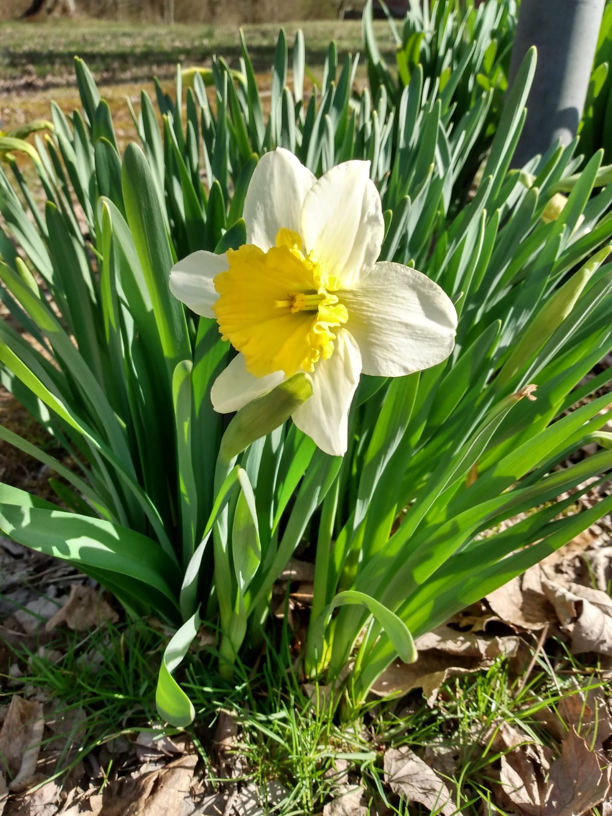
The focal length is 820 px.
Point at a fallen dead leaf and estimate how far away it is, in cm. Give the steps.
Position in the image: (442, 662)
Endpoints: (371, 689), (517, 637)
Size in the image = sqrt((517 - 371)^2 + (689 - 637)^2) = 155 px
True size ≈ 6.9 cm
Depth = focal length * true size / size in the image = 820 * 6.9 / 155 = 36.5 cm
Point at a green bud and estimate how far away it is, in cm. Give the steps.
Position in the image: (265, 414)
Endpoints: (220, 452), (310, 378)
Size in the image = sqrt((310 - 220)^2 + (452 - 378)^2) = 117 px
True size ≈ 3.2 cm
Depth = focal length * true size / size in the image = 820 * 3.2 / 117 = 22.4 cm
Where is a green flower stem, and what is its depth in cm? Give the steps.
Position in the image: (321, 584)
Endpoints: (311, 676), (337, 478)
Size in the image = sqrt((337 - 311)^2 + (676 - 478)^2) = 200 px
True size ≈ 7.9 cm
Depth = focal length * true size / size in the image = 820 * 7.9 / 200 = 32.4 cm
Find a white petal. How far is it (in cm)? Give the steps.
Position in the image: (332, 397)
Endpoints: (321, 449), (347, 331)
Size in the image = sqrt((347 - 321)^2 + (449 - 331)^2) = 121 px
True size ≈ 3.7 cm
Depth = focal length * true size / size in the image = 820 * 3.7 / 121 = 25.1 cm
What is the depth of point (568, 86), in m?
0.497
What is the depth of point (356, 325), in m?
0.259
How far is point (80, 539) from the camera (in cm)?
27.1
